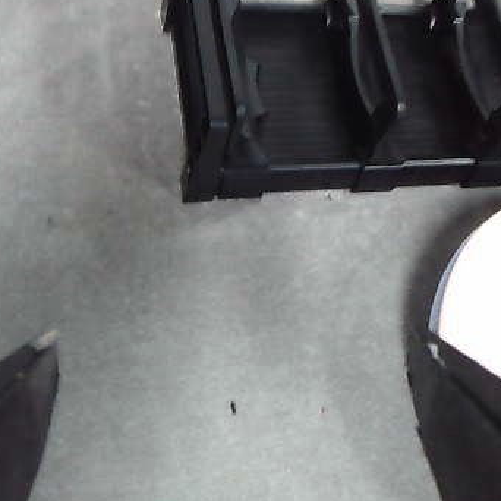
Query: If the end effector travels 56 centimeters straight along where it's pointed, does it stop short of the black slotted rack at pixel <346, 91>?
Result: nope
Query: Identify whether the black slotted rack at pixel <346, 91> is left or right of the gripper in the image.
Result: right
